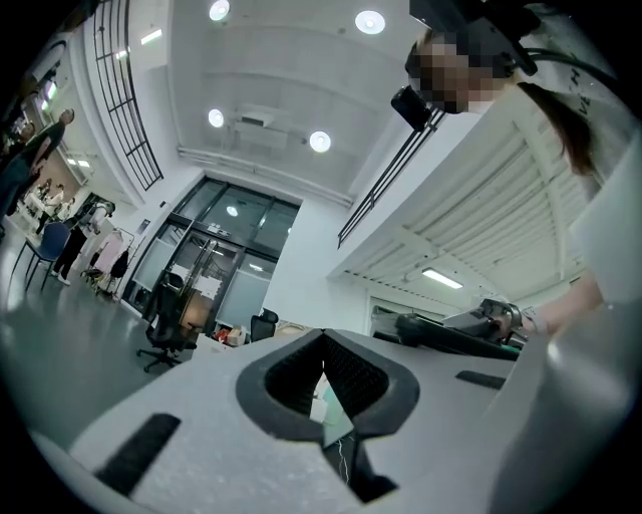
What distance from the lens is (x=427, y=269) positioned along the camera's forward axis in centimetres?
222.8

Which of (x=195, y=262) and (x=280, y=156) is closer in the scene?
(x=195, y=262)

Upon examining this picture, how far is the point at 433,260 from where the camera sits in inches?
95.70

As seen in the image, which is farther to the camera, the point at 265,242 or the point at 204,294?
the point at 265,242

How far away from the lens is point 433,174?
111.2 cm

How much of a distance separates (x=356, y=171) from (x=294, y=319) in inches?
156.18

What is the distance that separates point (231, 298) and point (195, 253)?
1.46m

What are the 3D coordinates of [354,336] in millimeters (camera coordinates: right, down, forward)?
(22, 53, 92)

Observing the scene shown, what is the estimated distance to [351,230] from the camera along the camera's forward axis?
3199 millimetres

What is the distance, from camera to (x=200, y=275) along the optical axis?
2.90m

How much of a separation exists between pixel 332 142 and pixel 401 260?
3.23 m

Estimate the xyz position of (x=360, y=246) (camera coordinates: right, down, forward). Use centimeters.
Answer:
(60.4, -15.7, 232.3)

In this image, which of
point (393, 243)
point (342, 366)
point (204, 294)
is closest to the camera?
point (342, 366)

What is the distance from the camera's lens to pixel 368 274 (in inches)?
139.10

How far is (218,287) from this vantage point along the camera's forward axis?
116.01 inches

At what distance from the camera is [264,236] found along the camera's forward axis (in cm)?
372.1

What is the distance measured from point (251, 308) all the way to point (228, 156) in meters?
4.15
